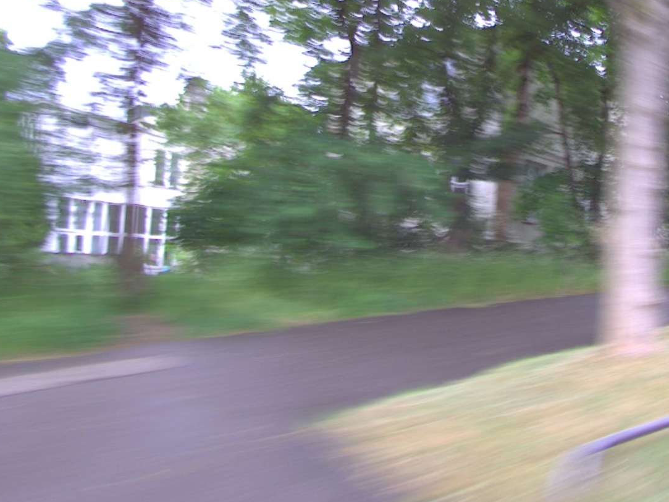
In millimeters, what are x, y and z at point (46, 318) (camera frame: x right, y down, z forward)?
(-2783, 631, 6538)

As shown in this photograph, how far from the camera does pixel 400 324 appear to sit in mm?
7830

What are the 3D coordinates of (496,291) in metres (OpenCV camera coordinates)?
(2.86, 0.70, 10.55)

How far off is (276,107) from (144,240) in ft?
26.9

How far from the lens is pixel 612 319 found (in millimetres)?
5115

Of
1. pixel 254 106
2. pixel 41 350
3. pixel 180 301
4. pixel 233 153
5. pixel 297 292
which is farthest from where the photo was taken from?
pixel 254 106

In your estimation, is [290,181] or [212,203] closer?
[290,181]

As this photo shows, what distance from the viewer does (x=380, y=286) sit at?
31.1ft

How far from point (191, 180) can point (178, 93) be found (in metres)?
2.12

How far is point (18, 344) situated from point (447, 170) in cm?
655

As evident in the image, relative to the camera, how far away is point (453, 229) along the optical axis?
38.4 ft

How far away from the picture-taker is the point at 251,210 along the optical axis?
10.4 metres

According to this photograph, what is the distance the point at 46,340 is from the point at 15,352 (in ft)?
0.85

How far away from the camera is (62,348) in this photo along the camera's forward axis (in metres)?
6.35

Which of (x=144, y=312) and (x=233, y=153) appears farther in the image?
(x=233, y=153)

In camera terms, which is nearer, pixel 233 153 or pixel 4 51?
pixel 4 51

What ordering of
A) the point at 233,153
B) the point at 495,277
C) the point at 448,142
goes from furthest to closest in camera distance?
the point at 448,142, the point at 495,277, the point at 233,153

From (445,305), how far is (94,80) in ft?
23.2

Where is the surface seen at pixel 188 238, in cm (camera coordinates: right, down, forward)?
(-263, -23, 1178)

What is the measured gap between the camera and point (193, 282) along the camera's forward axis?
315 inches

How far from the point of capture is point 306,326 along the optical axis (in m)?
7.62

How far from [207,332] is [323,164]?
2.95 m

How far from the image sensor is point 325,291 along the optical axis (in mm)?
9025
